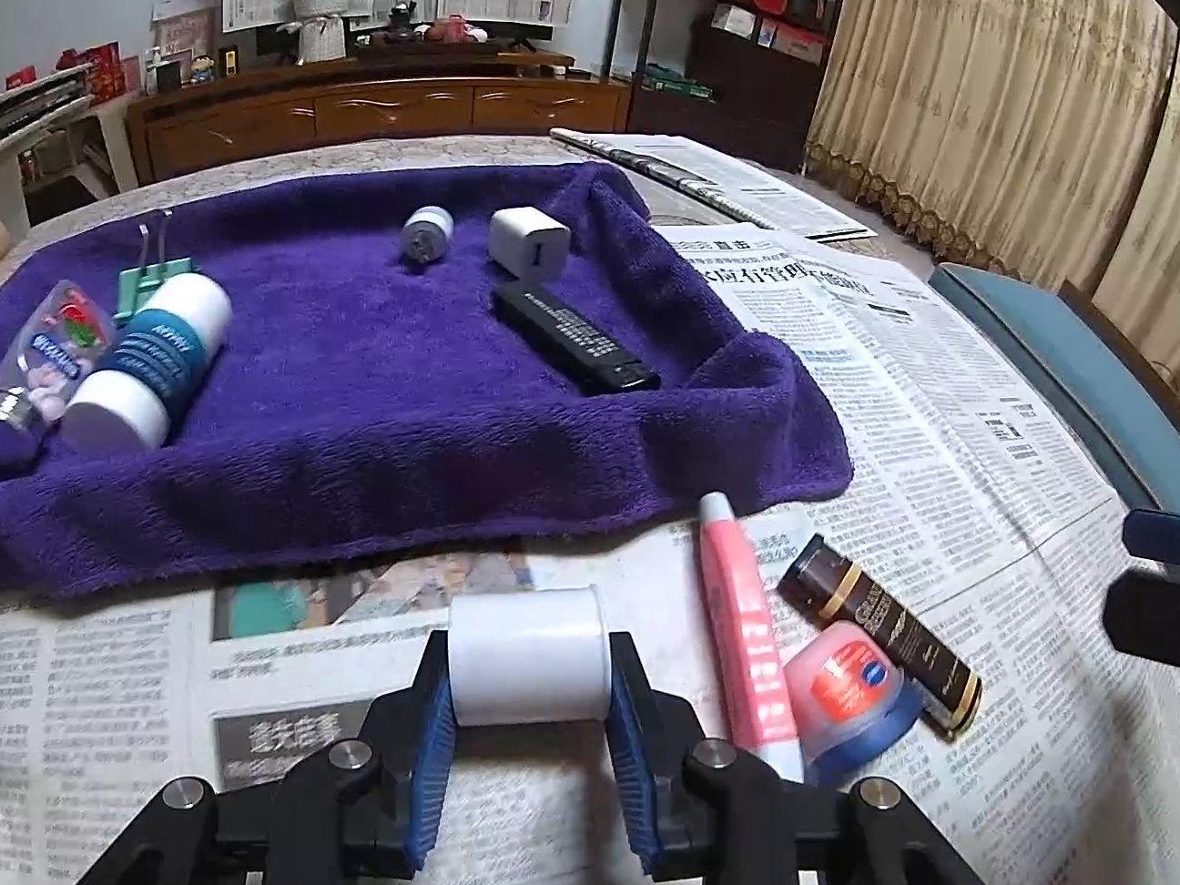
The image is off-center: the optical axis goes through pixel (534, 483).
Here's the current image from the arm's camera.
Along the camera axes (x right, y down, z forward), how far is the white roll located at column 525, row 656 from the camera in each direction? Give signed values in cm.
(-0.1, 2.8, 10.3)
Using the camera axes x right, y down, z forward, what are the x, y, z coordinates of the white charger in cm?
(-0.1, -11.4, 22.0)
How many cm is the green binder clip from the camera along each axis? The axes are x right, y down, z forward; give signed x, y, z.
(-18.0, -10.4, 19.8)
